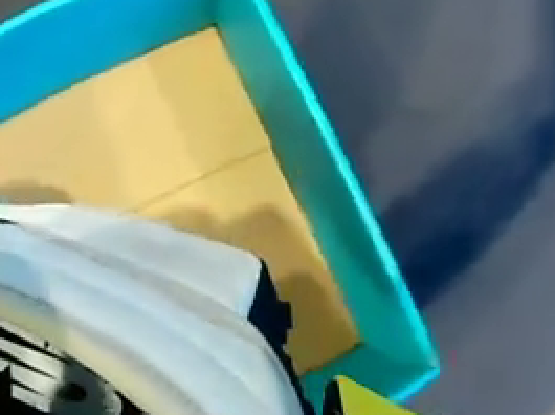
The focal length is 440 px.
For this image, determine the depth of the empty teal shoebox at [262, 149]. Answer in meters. 0.426 m
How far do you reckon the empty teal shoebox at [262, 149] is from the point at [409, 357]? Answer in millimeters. 233 mm
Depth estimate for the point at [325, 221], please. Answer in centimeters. 36.9 cm
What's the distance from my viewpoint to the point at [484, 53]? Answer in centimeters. 48.9 cm
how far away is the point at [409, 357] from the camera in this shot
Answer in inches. 12.2 in
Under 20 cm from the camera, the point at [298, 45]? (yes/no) no
